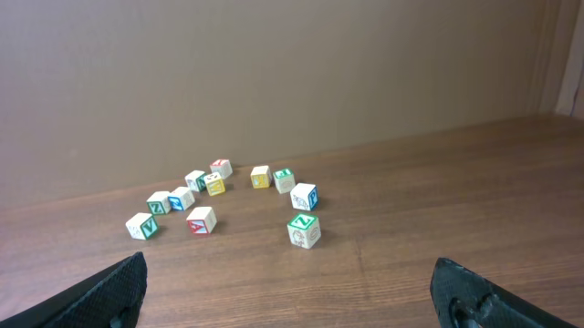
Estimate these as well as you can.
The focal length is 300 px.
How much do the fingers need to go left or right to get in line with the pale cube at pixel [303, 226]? Looks like 16 mm right.
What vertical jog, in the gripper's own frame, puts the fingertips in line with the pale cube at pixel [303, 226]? Go 156 mm down.
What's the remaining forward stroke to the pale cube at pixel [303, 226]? 235 mm or so.
